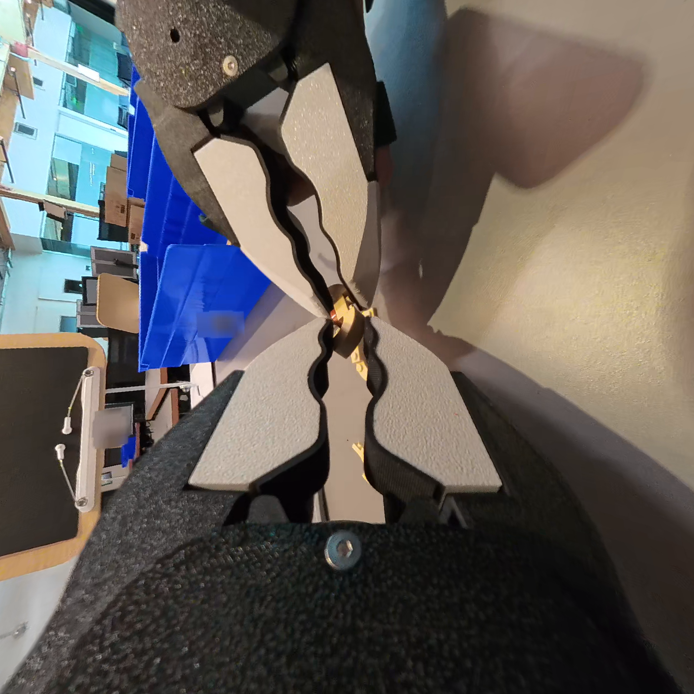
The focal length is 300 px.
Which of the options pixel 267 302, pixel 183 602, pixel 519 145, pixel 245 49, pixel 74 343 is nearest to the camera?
pixel 183 602

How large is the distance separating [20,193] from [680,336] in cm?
724.6

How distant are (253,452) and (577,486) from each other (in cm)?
11.5

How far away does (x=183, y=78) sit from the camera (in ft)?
0.372

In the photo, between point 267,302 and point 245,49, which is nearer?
point 245,49

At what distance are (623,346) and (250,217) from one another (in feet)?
0.494

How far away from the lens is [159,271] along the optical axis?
491mm

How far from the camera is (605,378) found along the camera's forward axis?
103 mm

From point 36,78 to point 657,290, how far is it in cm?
818.9

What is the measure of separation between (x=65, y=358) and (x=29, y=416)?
9.4 centimetres

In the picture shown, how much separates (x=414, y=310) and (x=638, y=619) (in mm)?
142

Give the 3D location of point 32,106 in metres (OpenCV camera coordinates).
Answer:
(-5.095, -3.899, 4.847)

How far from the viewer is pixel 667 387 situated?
0.300 ft

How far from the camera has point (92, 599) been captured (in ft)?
0.153

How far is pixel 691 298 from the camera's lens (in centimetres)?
8.8

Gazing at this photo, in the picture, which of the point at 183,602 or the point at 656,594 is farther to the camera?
the point at 656,594

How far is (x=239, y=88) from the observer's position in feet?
0.382

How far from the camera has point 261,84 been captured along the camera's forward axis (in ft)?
0.392

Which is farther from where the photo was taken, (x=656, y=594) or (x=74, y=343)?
(x=74, y=343)

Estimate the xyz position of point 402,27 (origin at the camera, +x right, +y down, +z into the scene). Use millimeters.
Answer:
(34, -198, 184)

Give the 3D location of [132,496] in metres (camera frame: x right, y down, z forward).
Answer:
(-0.043, 0.030, 0.060)

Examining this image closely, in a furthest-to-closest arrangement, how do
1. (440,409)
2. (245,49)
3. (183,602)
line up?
(245,49) > (440,409) > (183,602)

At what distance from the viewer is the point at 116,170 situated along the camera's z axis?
2.239m
